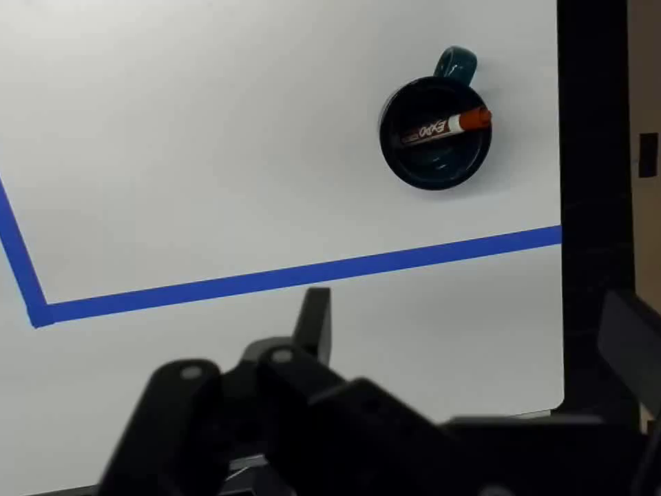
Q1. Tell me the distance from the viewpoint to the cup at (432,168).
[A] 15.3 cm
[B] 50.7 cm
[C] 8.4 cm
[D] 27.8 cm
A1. B

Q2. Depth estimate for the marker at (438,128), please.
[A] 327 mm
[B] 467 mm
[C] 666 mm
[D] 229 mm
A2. B

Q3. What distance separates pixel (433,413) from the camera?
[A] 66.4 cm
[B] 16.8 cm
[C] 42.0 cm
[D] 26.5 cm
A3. A

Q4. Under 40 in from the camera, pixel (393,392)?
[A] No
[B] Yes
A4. B

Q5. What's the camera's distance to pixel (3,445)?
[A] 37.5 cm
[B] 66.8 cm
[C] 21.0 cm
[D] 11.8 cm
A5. B

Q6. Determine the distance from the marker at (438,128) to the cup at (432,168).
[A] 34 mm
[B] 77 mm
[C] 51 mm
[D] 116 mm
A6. C

